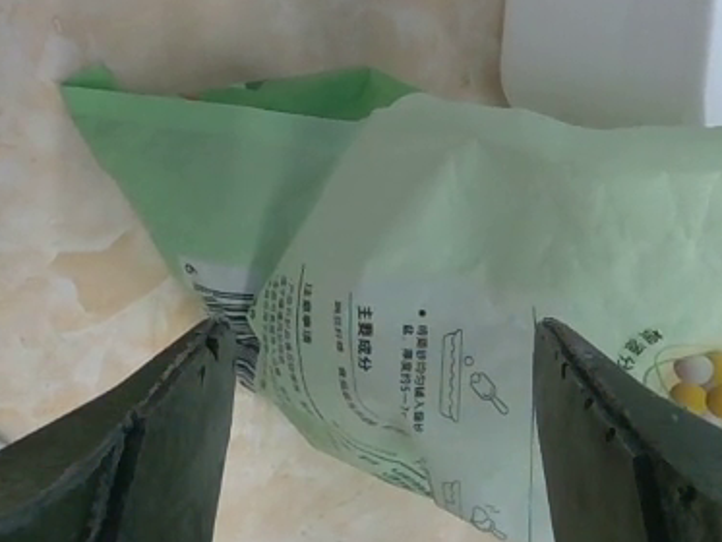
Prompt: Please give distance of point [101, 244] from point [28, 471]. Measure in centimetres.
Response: About 23.7 centimetres.

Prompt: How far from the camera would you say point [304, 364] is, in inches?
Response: It's about 9.7 inches away.

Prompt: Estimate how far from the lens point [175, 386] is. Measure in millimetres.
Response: I'd say 112 millimetres.

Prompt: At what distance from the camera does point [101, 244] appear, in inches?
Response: I'd estimate 12.3 inches.

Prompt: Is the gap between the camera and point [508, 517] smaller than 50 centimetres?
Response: yes

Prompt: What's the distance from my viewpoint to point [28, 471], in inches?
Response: Depth: 3.3 inches.

